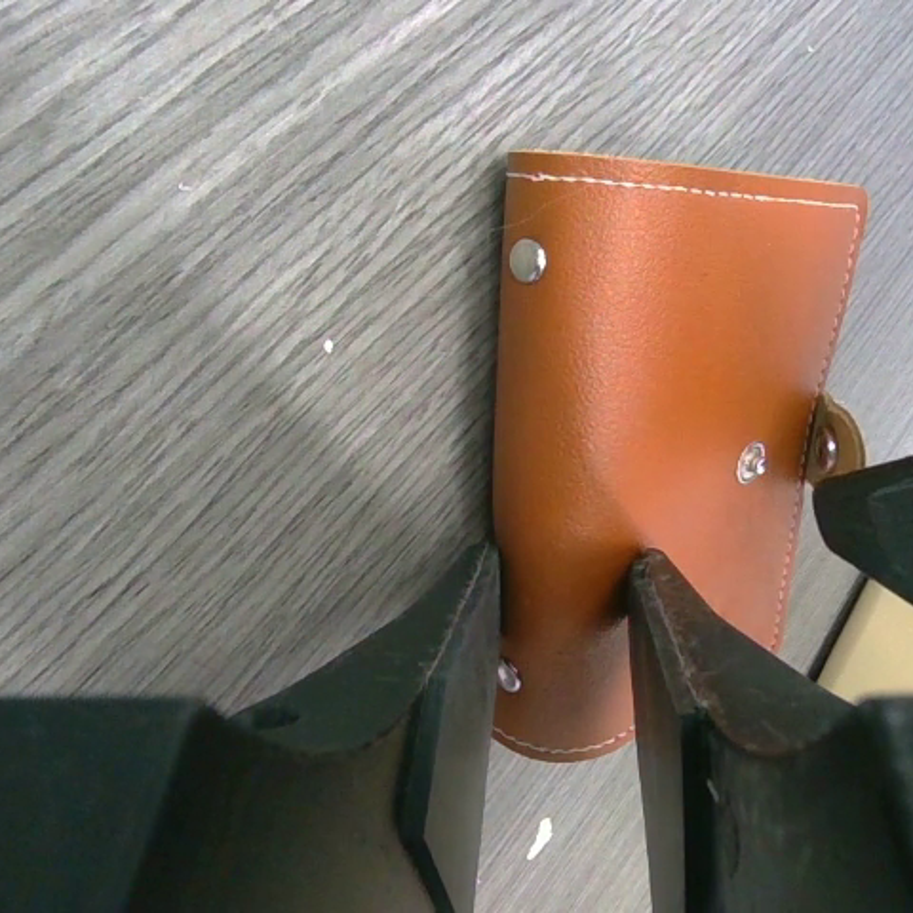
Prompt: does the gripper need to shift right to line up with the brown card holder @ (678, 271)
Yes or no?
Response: Yes.

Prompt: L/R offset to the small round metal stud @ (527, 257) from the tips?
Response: Roughly 0.4 centimetres left for the small round metal stud @ (527, 257).

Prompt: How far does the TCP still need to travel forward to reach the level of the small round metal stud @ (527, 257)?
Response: 2.2 centimetres along the approach axis.

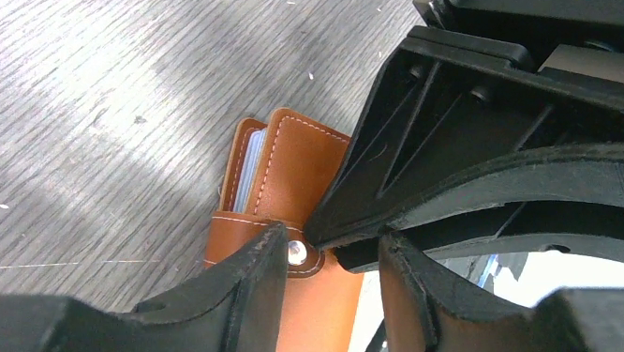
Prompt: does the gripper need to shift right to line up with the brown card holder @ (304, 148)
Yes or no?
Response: No.

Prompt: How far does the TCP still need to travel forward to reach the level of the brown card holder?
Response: 2.9 centimetres along the approach axis.

